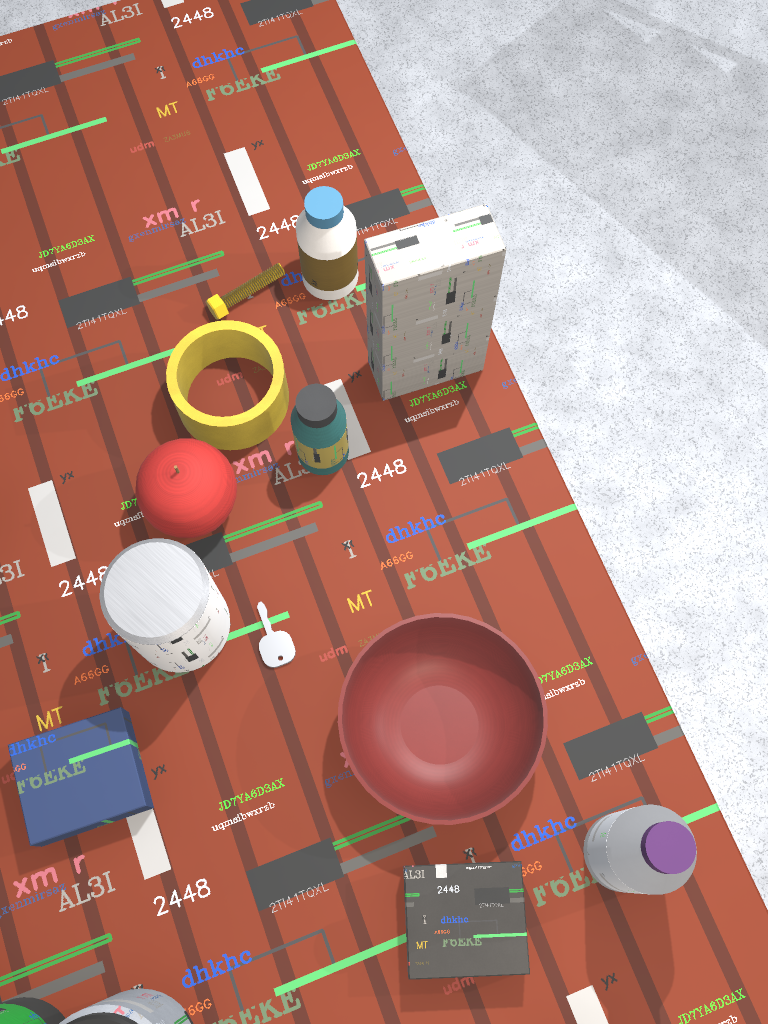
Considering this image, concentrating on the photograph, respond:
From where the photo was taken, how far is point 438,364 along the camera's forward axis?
0.84 m

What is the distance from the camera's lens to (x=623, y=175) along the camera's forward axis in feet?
5.60

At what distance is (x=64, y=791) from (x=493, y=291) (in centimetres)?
46.8

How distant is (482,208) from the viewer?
28.46 inches

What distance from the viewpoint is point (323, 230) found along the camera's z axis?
82.4cm

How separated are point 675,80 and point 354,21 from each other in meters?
0.55

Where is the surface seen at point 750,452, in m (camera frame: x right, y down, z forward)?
(0.537, -0.087, 1.551)

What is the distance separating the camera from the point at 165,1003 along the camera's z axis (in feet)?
2.29

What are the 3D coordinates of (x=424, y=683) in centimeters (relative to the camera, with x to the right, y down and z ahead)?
(3.0, 12.9, 79.5)

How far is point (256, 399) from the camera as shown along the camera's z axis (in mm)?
876

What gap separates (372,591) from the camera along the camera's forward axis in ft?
2.70

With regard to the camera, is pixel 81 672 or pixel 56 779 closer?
pixel 56 779

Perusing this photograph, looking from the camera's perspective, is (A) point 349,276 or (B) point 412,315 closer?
(B) point 412,315

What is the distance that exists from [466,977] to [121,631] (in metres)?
0.34

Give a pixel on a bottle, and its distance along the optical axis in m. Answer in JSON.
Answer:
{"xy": [327, 245], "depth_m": 0.833}

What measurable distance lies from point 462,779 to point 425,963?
127mm

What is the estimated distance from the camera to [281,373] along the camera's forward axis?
2.725 feet
